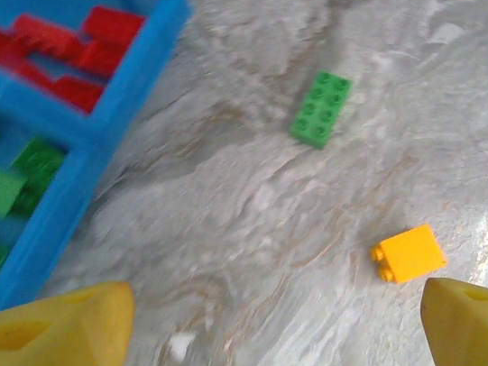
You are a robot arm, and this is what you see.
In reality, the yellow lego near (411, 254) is 1.2 inches wide.
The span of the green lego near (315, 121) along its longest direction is 2.6 inches.
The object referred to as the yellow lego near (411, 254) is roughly 1.8 inches long.
